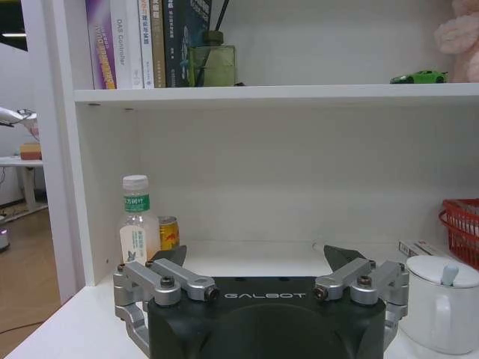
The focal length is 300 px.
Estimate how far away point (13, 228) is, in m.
2.95
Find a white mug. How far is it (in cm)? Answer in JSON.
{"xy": [441, 321], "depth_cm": 36.1}
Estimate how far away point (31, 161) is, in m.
2.68
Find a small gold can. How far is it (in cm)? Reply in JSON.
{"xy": [168, 224], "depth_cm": 61.4}
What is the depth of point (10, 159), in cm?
295.9
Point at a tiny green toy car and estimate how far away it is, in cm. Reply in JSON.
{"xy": [426, 76], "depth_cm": 45.1}
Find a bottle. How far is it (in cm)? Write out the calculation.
Location: (138, 227)
Edge pixels: (121, 221), (156, 218)
Apparent span = sqrt((156 - 121)^2 + (221 - 218)^2) = 35 px
Real span: about 5.7 cm
Distance from the camera = focal length * real span / apparent span = 300 * 5.7 / 35 = 48.9 cm
